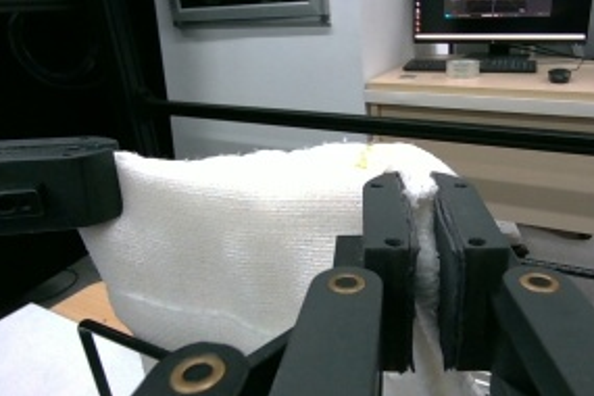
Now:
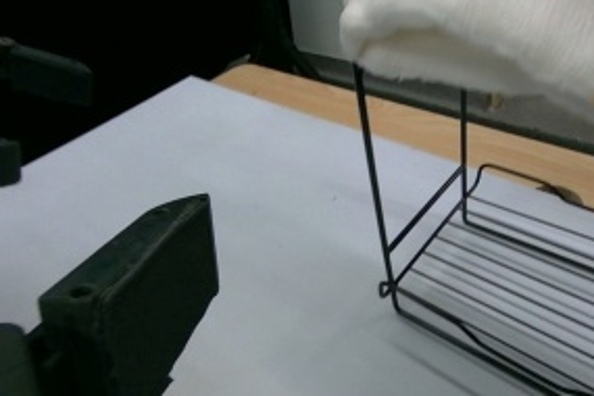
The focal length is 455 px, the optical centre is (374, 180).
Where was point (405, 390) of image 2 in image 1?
out of view
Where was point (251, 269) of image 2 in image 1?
out of view
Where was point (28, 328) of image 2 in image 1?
out of view
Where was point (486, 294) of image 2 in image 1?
out of view
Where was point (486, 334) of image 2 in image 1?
out of view
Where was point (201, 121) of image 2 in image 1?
[25, 370]
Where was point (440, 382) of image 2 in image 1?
out of view
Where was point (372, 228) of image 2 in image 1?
out of view
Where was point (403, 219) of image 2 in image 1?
out of view
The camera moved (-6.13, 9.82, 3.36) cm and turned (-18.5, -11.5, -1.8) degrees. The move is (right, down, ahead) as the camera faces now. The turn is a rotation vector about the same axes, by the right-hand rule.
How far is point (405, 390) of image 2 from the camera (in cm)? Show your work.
Same point in image 1: out of view, so can't triangulate
Estimated depth ~ 28.8 cm
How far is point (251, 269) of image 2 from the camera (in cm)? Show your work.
Same point in image 1: out of view, so can't triangulate
Estimated depth ~ 38.2 cm
